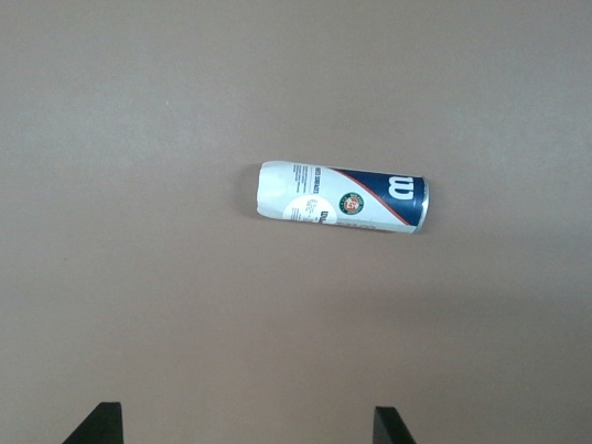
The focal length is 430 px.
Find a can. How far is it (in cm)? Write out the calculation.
Position in the image: (296, 192)
Endpoints: (258, 187), (427, 206)
Span in pixels = sqrt((427 - 258)^2 + (206 - 187)^2) = 170 px
Actual span: about 21.2 cm
Distance = focal length * actual span / span in pixels = 430 * 21.2 / 170 = 53.6 cm
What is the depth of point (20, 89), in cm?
58.4
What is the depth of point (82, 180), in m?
0.609
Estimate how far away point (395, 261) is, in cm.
62.1
